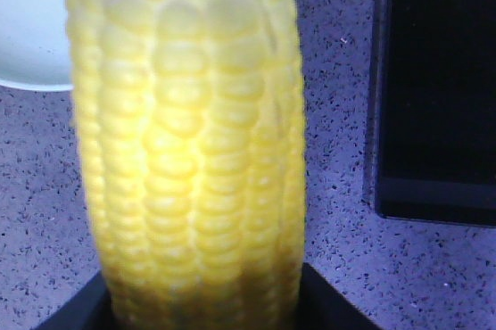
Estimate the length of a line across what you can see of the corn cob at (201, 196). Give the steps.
Actual span ≈ 4.3 cm
Endpoints: (87, 200), (304, 193)
Span in the image = √((304 − 87)² + (200 − 193)²) = 217 px
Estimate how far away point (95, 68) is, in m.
0.07
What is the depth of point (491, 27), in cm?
24.7
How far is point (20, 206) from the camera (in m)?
0.25
